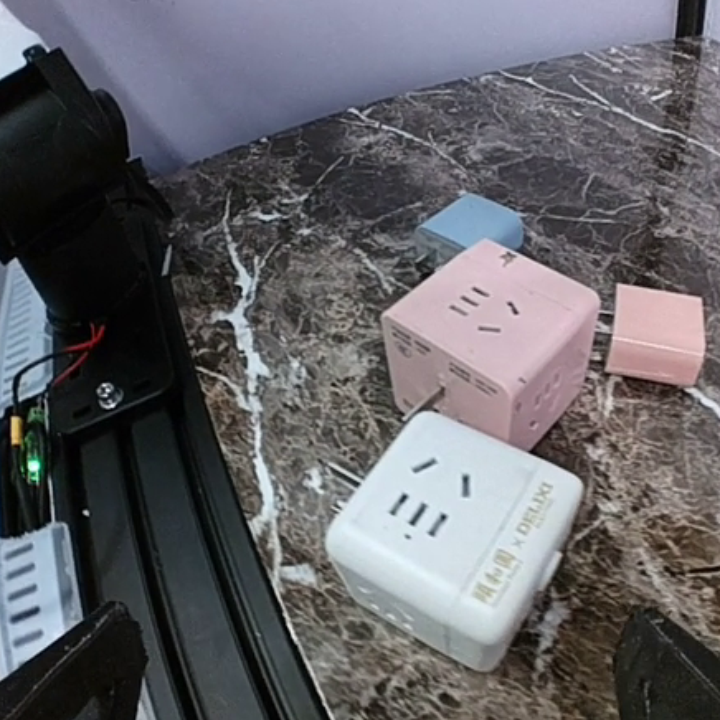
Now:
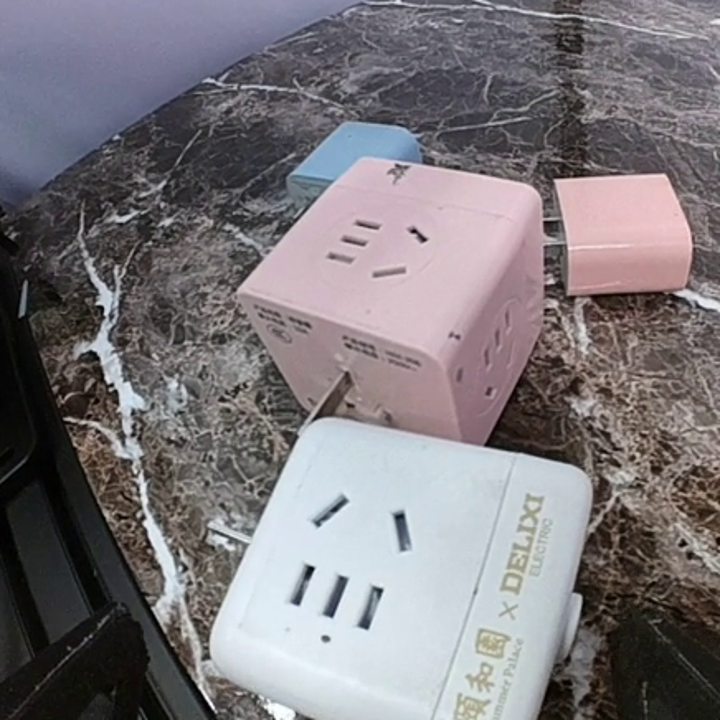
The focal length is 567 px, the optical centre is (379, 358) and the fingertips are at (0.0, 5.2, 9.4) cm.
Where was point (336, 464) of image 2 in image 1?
[433, 440]
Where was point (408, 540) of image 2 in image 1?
[468, 491]
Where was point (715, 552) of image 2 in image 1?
[662, 575]
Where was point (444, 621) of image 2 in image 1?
[479, 541]
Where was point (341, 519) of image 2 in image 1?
[430, 471]
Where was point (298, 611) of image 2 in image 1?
[393, 518]
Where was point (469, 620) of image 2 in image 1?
[494, 543]
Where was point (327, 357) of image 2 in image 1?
[433, 374]
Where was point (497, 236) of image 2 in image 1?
[564, 323]
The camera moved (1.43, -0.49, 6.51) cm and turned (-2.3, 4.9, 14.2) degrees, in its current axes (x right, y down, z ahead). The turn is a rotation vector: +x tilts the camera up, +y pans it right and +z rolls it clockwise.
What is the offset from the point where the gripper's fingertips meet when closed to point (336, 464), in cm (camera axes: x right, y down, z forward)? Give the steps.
In image 1: (433, 440)
Lens distortion: small
Without the rotation = (433, 440) rotated by (2.3, -4.9, -14.2) degrees = (400, 407)
Parallax in x = 400 - 336 = 64 px
Pixels from centre = 400 - 379 = 21 px
Depth = (focal length * move right - pixels from centre * move ahead) / parallax = (567 * 1.43 - 21 * 6.51) / 64 = (810.81 - 136.71) / 64 = 674.1 / 64 = 10.5 cm
Right of the camera = (x - centre x) * depth / focal length = (336 - 379) * 10.5 / 567 = -0.8 cm
Down from the camera = (y - centre y) * depth / focal length = (464 - 358) * 10.5 / 567 = 2.0 cm
From the fingertips = (right, down, depth) - fingertips = (-0.8, 2.0, 10.5) - (0.0, 5.2, 9.4) = (-0.8, -3.2, 1.1) cm
Between the fingers? no
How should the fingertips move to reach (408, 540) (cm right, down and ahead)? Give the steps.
In image 1: (468, 491)
Lens distortion: small
Without the rotation = (468, 491) rotated by (2.3, -4.9, -14.2) degrees = (445, 447)
Parallax in y = 447 - 540 = -93 px
Pixels from centre = 447 - 358 = 89 px
Depth = (focal length * move down - pixels from centre * move ahead) / parallax = (567 * (-0.49) - 89 * 6.51) / (-93) = (-277.83 - 579.39) / (-93) = -857.22 / (-93) = 9.2 cm
Right of the camera = (x - centre x) * depth / focal length = (408 - 379) * 9.2 / 567 = 0.5 cm
Down from the camera = (y - centre y) * depth / focal length = (540 - 358) * 9.2 / 567 = 3.0 cm
From the fingertips = (right, down, depth) - fingertips = (0.5, 3.0, 9.2) - (0.0, 5.2, 9.4) = (0.5, -2.2, -0.2) cm
Between the fingers? no
